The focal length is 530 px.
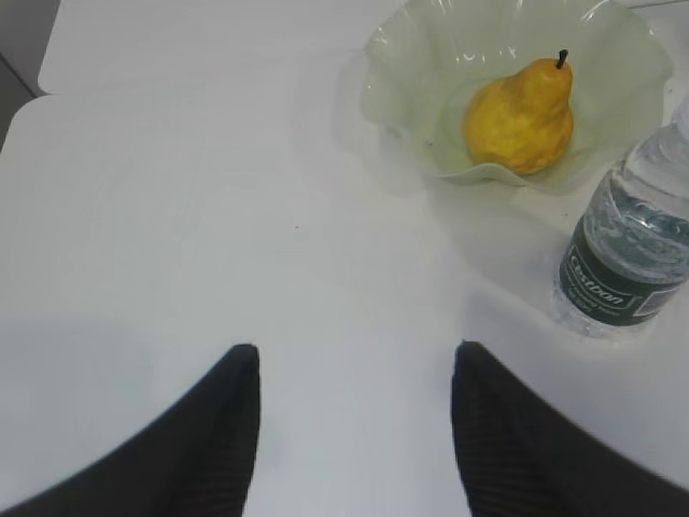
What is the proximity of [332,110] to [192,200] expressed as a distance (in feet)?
0.46

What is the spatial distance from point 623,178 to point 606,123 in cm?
17.8

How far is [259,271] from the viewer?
37.9 centimetres

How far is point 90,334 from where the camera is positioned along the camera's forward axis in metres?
0.37

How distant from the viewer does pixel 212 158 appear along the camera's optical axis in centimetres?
44.0

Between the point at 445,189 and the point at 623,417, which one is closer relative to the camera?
the point at 623,417

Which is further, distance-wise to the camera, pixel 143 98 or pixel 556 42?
pixel 143 98

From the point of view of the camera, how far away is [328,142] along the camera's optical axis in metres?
0.44

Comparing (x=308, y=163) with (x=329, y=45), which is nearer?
(x=308, y=163)

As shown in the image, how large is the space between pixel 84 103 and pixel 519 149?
388mm

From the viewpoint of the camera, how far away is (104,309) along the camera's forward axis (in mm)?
378

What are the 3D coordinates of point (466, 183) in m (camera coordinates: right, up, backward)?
(0.091, 0.043, -0.399)

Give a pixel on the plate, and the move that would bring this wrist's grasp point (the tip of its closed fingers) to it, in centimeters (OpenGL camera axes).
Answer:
(409, 65), offset (5.1, 17.7, -31.8)

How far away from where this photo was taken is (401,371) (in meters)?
0.33

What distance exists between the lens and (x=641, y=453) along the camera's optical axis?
0.956ft

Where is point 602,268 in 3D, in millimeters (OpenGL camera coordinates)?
(128, -14, -267)

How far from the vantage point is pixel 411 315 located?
34.8cm

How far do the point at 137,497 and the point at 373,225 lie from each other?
1.084 feet
